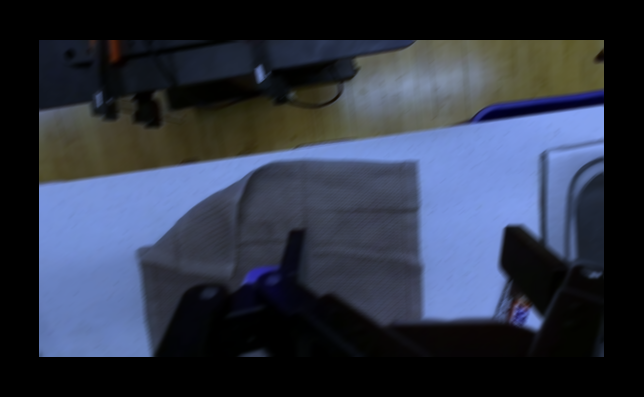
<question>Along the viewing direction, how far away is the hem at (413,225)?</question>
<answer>442 mm.</answer>
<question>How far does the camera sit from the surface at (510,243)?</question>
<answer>149 mm.</answer>
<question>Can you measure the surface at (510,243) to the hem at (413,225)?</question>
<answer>296 mm.</answer>
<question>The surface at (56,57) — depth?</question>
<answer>477 mm.</answer>
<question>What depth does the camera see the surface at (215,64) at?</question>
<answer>476 mm.</answer>
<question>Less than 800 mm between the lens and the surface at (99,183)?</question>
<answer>Yes.</answer>
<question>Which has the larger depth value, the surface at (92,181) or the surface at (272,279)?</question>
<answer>The surface at (92,181).</answer>
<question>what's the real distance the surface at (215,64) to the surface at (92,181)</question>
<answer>207 mm.</answer>
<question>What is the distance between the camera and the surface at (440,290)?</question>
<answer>461 mm.</answer>
